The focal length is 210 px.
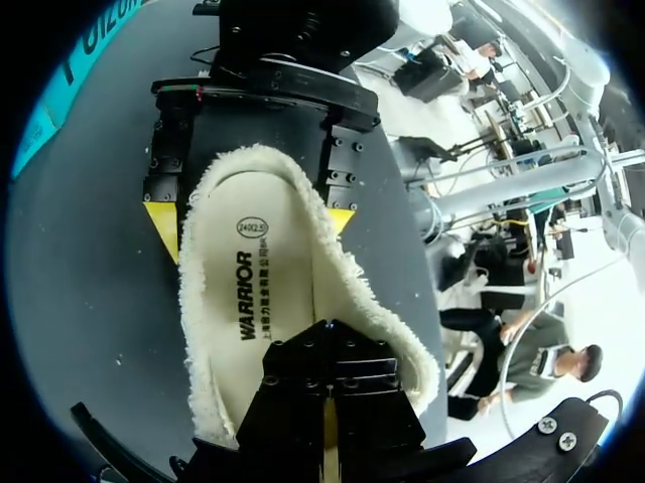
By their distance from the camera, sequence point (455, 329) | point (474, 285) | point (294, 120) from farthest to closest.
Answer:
point (474, 285)
point (455, 329)
point (294, 120)

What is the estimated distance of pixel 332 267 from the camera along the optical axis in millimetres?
104

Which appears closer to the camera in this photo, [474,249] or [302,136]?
[302,136]

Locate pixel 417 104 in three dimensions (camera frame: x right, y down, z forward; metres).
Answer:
(0.937, -1.509, 1.720)

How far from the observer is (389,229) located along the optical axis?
0.666 feet

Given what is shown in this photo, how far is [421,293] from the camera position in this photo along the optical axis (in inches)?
8.61

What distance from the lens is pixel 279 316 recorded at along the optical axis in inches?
4.77

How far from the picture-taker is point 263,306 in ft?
0.386

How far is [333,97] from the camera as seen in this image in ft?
0.315

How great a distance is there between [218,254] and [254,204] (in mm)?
35

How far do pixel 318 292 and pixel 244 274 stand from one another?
0.144 ft

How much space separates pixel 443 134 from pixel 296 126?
8.080 feet

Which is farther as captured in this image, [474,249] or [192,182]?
[474,249]

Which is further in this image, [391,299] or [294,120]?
[391,299]

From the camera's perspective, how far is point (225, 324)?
10.7cm

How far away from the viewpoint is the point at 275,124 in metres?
0.156

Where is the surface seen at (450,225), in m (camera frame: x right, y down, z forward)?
(0.610, -0.109, 0.935)

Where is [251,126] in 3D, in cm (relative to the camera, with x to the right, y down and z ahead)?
(-6.3, -9.9, 14.5)

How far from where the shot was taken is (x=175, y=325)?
0.352 feet

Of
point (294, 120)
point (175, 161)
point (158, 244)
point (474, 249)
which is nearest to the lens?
point (175, 161)

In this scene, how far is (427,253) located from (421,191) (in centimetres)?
28.6

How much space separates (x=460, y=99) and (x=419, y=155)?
3220mm

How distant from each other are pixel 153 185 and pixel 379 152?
0.210 meters
